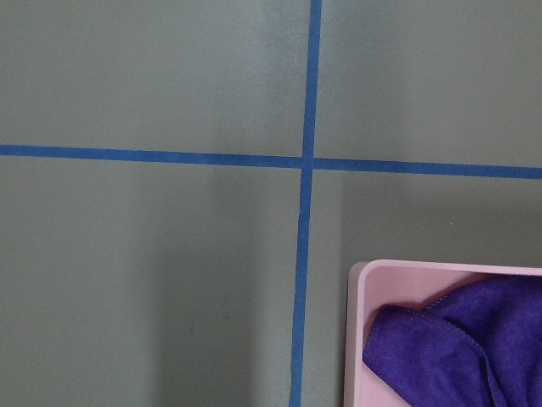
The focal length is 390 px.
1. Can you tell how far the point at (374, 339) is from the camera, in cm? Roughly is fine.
The point at (374, 339) is at a depth of 32 cm.
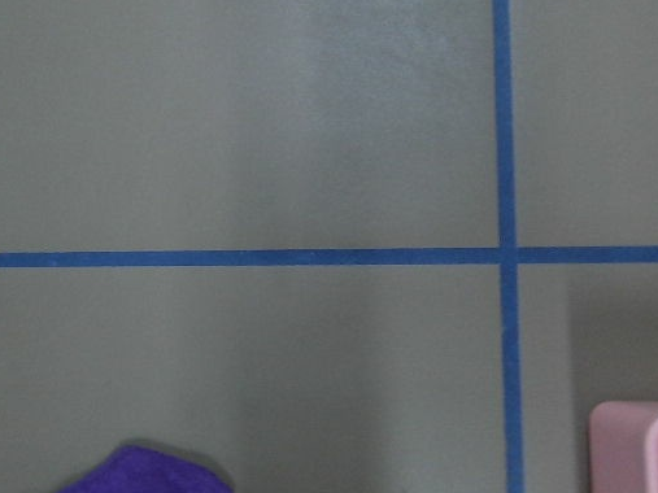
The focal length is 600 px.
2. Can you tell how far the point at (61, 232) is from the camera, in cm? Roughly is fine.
The point at (61, 232) is at a depth of 40 cm.
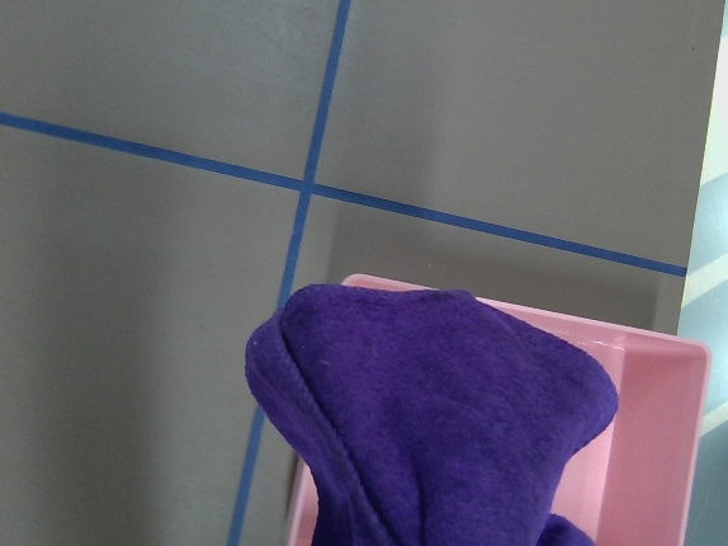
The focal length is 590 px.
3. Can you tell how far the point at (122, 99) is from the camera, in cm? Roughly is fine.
The point at (122, 99) is at a depth of 47 cm.
